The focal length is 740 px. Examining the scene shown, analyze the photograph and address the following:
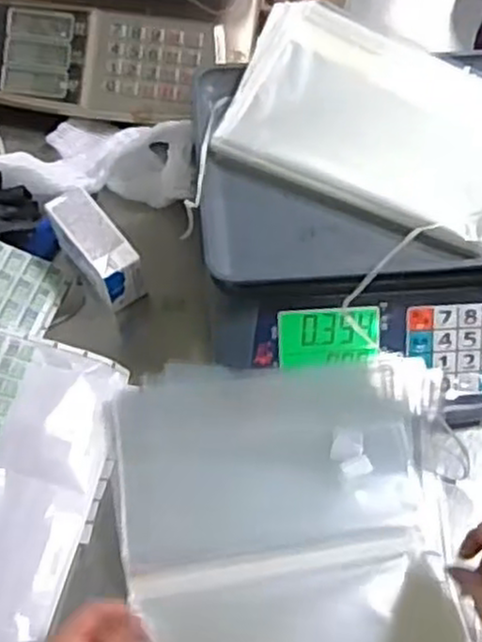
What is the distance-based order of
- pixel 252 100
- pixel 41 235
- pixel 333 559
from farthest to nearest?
pixel 41 235
pixel 252 100
pixel 333 559

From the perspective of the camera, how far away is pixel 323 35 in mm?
705

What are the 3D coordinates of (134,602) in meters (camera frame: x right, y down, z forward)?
(-0.086, 0.230, 0.581)

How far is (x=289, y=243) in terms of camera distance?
64.3 cm

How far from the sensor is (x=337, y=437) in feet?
2.090

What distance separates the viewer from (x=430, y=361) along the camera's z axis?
65.0 cm

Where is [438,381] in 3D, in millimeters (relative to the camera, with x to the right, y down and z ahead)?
(175, 54, 650)

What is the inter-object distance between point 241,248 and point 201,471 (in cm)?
19.4

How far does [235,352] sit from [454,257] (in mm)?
203

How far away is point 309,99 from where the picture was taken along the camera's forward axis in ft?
2.254

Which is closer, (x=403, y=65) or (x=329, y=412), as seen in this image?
(x=329, y=412)

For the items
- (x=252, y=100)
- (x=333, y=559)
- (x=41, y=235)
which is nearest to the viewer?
(x=333, y=559)

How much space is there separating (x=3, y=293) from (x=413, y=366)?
0.397 m

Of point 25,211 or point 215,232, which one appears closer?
point 215,232

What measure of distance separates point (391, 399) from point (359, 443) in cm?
4.9

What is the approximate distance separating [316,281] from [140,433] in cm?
20.2

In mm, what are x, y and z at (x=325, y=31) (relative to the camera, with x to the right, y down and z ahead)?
(78, -265, 706)

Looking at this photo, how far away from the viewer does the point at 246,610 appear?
0.588 m

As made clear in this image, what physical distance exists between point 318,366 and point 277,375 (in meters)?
0.036

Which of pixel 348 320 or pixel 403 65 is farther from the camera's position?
pixel 403 65

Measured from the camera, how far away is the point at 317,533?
2.028 ft

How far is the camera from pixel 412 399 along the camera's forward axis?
2.136ft

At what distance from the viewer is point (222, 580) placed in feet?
1.956
